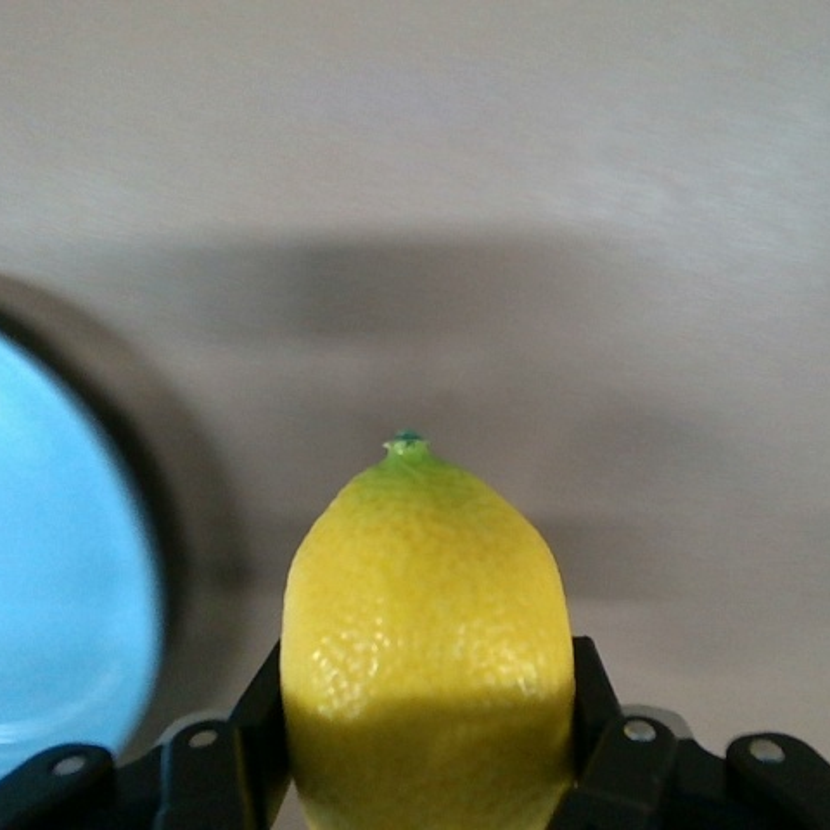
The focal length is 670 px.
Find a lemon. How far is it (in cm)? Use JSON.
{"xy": [429, 644], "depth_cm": 10.9}
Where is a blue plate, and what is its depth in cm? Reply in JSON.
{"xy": [40, 552], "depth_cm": 22.7}
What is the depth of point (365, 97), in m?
0.19
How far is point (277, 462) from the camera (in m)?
0.22
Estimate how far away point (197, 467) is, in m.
0.22
